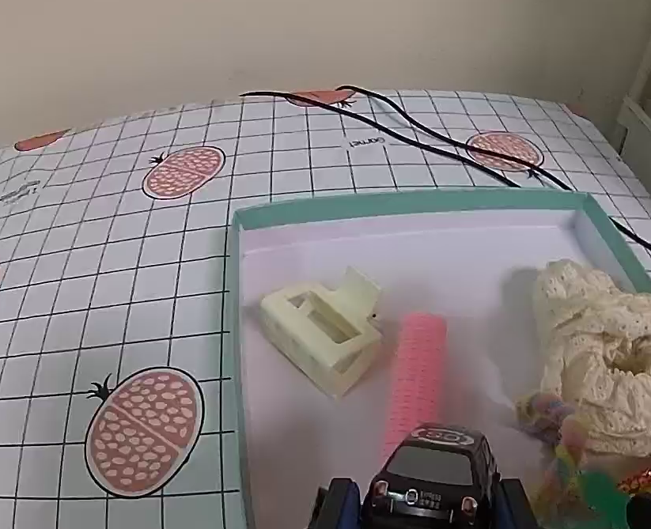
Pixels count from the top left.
- Estimate the true distance between the spot at pixel <370, 25> and the spot at pixel <204, 28>. A rough figure will do. Reply in plain English.
- As the crow flies, the spot at pixel <370, 25> to the spot at pixel <204, 28> is 7 inches.
- the spot at pixel <116, 96> further from lens than the spot at pixel <267, 489>
(yes/no)
- yes
- Can you tell how far the spot at pixel <246, 145> is from the camera? A rough figure will do. Reply in plain English.
- The image puts the spot at pixel <246, 145> at a depth of 16 inches.
